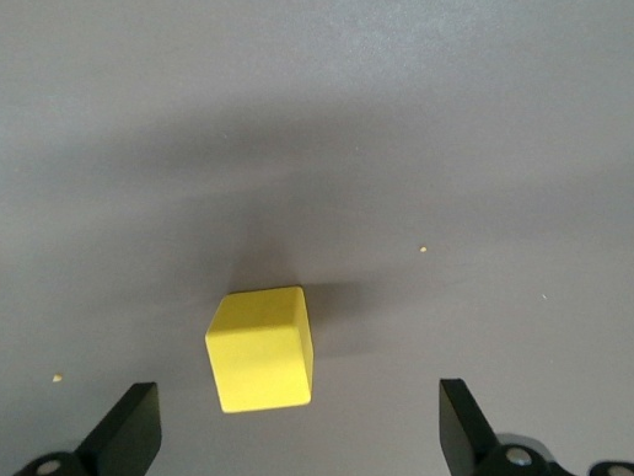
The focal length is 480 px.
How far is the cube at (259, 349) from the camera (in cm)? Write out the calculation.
True size ~ 6.6 cm
Edge pixels: (253, 291), (266, 408)
Size in pixels = sqrt((266 - 253)**2 + (408 - 291)**2) = 118 px
Depth = focal length * true size / size in pixels = 480 * 6.6 / 118 = 26.8 cm
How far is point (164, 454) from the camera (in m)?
0.325
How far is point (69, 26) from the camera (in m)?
0.248
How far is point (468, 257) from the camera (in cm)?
28.3
